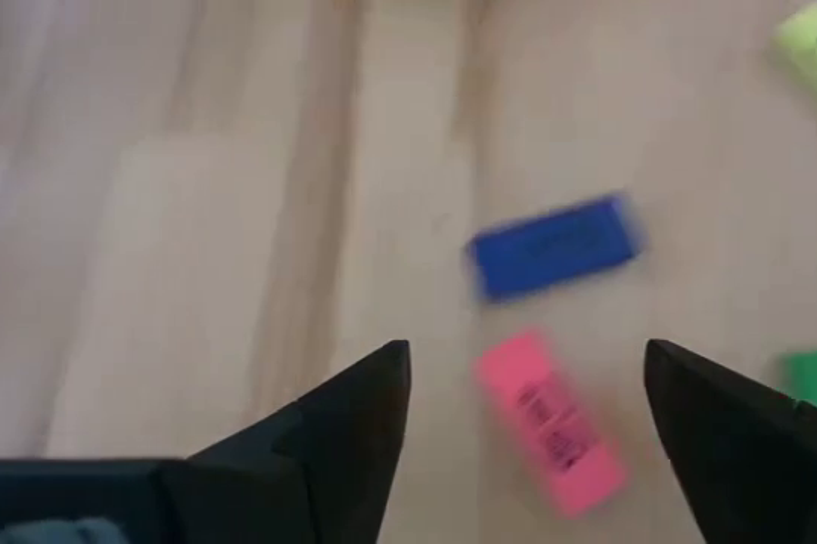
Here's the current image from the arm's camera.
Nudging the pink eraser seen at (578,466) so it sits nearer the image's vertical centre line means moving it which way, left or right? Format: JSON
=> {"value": "left"}
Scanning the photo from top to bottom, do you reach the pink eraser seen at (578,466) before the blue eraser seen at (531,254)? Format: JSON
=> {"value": "no"}
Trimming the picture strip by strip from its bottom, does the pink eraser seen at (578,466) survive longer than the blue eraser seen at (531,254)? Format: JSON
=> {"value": "no"}
